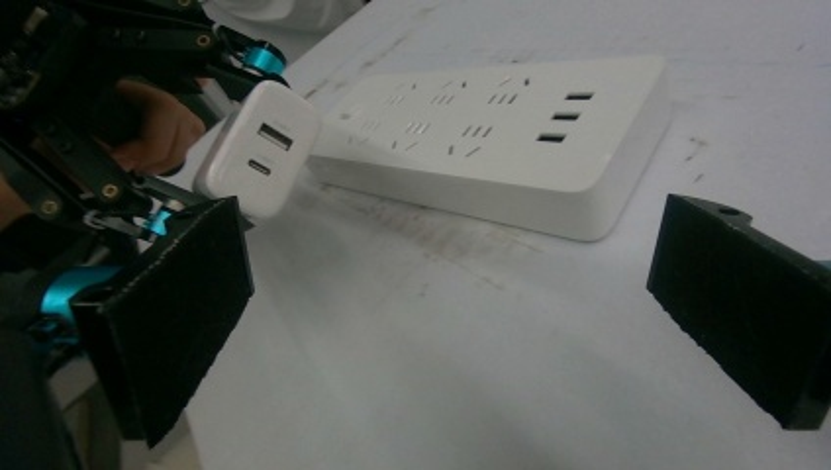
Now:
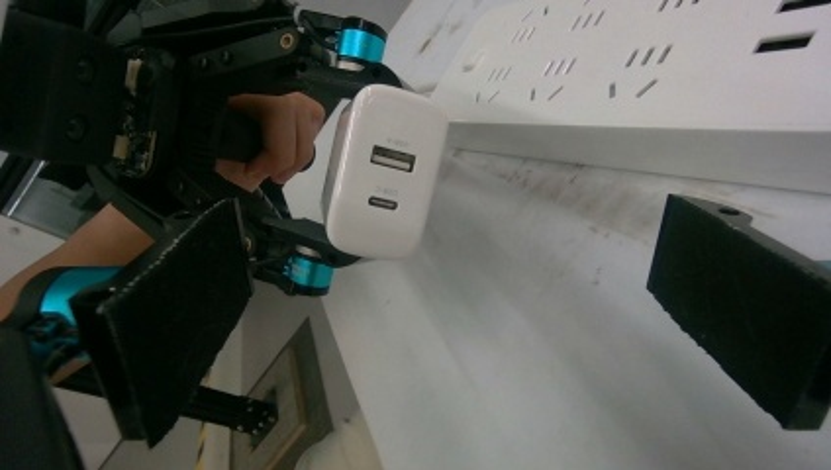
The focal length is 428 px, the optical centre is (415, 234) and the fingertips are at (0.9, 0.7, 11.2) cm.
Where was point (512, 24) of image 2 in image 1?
[386, 91]
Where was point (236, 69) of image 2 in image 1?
[146, 49]
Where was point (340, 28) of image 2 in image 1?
[250, 46]
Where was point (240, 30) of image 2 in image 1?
[159, 21]
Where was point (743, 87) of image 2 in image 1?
[528, 160]
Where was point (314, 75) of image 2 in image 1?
[220, 71]
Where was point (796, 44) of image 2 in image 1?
[557, 140]
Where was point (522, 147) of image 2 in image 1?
[380, 187]
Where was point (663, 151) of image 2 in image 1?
[480, 199]
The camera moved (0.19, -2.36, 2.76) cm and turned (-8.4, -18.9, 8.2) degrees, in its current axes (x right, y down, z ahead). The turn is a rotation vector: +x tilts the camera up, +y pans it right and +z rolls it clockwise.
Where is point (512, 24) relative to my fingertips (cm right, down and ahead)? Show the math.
Same point in image 1: (386, 91)
Lens distortion: small, but the parallax is too slight for a reliable depth
Depth by eye ≈ 23.7 cm
Right of the camera = (x − centre x) × depth ÷ focal length = (512 − 415) × 23.7 ÷ 428 = 5.4 cm
Down from the camera = (y − centre y) × depth ÷ focal length = (24 − 234) × 23.7 ÷ 428 = -11.6 cm
Offset = (right, down, depth) − fingertips = (5.4, -11.6, 23.7) − (0.9, 0.7, 11.2) = (4.5, -12.3, 12.5) cm
If I closed now, would that point be between the fingertips? no
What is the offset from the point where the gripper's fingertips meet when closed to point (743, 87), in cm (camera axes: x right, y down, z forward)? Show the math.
Same point in image 1: (528, 160)
Lens distortion: small
Corrected for the turn = (528, 160) rotated by (8.4, 18.9, -8.2) degrees = (689, 45)
Disparity in x = 689 − 743 = -54 px
Pixels from centre = 689 − 415 = 274 px
Depth = (focal length × move right − pixels from centre × move ahead) ÷ disparity = (428 × 0.19 − 274 × 2.76) ÷ (-54) = (81.32 − 756.24) ÷ (-54) = -674.92 ÷ (-54) = 12.5 cm
Right of the camera ≈ 9.7 cm
Down from the camera ≈ -4.4 cm
Offset = (right, down, depth) − fingertips = (9.7, -4.4, 12.5) − (0.9, 0.7, 11.2) = (8.8, -5.1, 1.3) cm
If I closed now, would that point be between the fingertips? no
